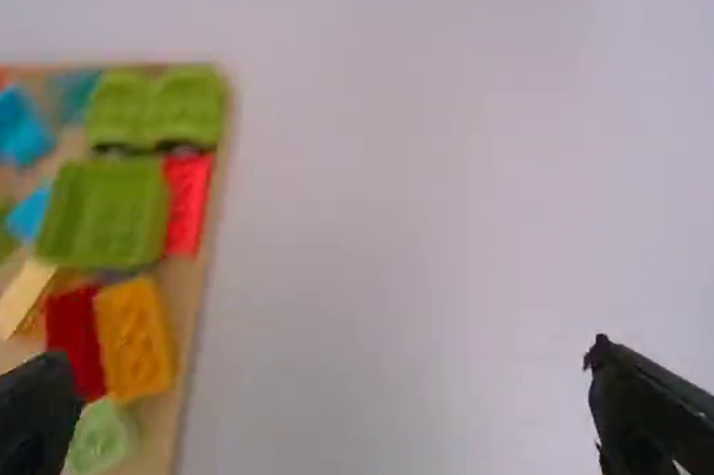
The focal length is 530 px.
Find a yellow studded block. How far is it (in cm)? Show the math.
Pixel: (128, 307)
Endpoints: (125, 282), (145, 395)
Span in the image = √((145 − 125)² + (395 − 282)²) = 115 px
Physical span ≈ 6.4 cm
Depth = focal length × physical span ÷ span in the image = 530 × 6.4 ÷ 115 = 29.5 cm
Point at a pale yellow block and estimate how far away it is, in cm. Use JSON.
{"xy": [26, 290], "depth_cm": 30.3}
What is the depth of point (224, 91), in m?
0.36
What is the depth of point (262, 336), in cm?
30.9
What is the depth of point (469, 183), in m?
0.33
